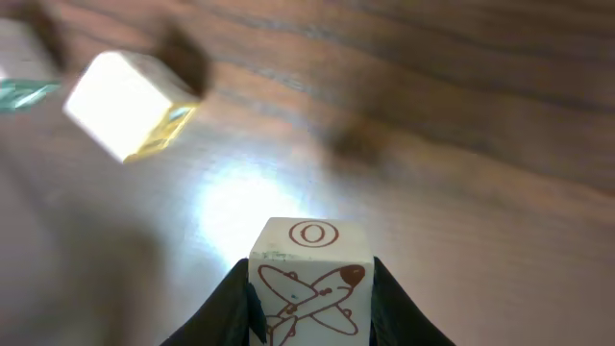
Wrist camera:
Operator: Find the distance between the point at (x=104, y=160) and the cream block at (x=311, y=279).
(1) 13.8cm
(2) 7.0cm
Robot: 1
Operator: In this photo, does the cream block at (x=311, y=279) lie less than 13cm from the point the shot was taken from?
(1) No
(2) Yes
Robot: 2
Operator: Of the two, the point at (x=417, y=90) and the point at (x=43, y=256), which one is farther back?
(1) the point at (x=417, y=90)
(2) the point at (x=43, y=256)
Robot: 2
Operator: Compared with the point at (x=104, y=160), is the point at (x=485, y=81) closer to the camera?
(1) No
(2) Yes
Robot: 2
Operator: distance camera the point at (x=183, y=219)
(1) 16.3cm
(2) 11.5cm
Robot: 1
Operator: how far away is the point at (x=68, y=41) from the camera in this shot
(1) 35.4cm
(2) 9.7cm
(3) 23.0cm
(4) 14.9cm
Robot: 4
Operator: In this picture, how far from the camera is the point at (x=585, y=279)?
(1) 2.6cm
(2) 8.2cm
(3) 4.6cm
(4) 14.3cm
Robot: 4
